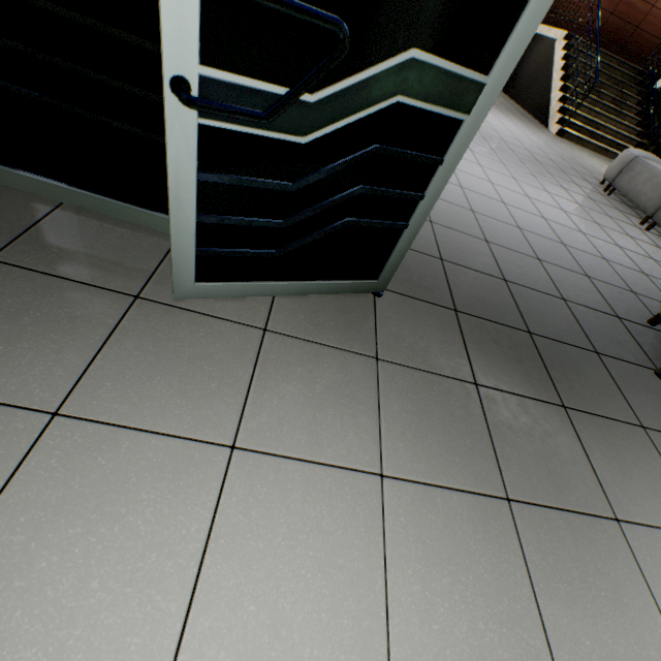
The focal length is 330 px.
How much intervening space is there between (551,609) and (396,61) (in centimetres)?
168

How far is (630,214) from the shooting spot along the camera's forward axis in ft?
16.3

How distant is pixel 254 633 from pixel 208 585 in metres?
0.15

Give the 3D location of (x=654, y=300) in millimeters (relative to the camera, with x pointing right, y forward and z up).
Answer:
(2910, 2971, 274)

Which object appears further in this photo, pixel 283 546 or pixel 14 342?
pixel 14 342

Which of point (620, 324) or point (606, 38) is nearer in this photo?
point (620, 324)

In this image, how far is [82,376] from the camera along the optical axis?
1023 mm

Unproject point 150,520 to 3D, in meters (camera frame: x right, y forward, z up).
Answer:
(-0.46, 0.85, -0.49)

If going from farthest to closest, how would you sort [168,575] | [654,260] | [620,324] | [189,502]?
1. [654,260]
2. [620,324]
3. [189,502]
4. [168,575]

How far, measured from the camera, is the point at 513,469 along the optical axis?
1.30 meters

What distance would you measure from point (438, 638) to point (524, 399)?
1.07 meters

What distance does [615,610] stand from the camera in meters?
1.07

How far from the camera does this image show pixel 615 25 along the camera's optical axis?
33.6 ft

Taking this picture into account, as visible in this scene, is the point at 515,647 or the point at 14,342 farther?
the point at 14,342

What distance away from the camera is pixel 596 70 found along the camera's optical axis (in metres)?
7.48

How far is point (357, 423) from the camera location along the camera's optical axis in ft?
3.99

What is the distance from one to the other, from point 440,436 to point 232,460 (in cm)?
78

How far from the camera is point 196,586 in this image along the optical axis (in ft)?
2.60

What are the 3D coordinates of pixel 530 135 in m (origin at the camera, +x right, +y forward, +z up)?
(4.16, 6.88, 4.05)

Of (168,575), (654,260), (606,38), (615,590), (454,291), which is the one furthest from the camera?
(606,38)

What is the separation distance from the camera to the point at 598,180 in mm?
5996

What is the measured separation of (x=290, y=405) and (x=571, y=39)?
1283 cm

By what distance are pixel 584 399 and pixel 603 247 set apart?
8.82ft
